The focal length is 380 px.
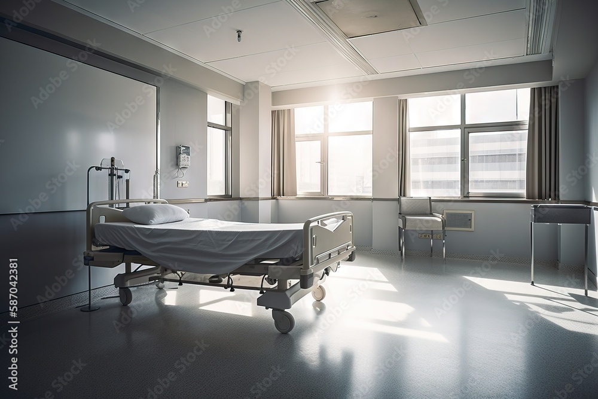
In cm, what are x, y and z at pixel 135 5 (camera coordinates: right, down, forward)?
(-151, -178, 350)

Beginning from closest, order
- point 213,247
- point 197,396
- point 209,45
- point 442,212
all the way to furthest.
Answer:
point 197,396 < point 213,247 < point 209,45 < point 442,212

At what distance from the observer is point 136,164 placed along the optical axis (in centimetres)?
432

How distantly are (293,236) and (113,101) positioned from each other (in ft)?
8.70

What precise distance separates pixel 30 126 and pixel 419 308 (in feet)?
12.1

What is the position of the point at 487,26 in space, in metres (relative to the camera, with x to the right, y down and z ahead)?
(2.00, -1.83, 4.02)

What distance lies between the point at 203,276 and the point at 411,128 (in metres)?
4.14

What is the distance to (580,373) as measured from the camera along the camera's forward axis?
2.14m

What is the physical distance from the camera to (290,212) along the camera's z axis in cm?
698

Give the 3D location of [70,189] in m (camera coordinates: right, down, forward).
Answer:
(-2.15, -0.10, 3.58)

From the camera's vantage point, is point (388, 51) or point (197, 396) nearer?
point (197, 396)

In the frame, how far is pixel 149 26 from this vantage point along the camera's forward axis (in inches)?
156

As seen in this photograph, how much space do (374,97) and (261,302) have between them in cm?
432

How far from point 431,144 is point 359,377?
4.67m

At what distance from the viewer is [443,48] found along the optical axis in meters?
4.66

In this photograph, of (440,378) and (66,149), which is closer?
(440,378)

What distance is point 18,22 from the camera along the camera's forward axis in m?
3.06

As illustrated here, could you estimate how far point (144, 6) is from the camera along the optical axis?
353cm

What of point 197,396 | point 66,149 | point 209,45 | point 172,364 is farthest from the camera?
point 209,45

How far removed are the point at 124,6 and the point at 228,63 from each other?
1.80m

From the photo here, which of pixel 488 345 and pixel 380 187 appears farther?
pixel 380 187

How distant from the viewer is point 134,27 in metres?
3.97

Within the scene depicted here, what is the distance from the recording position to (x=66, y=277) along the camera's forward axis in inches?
140
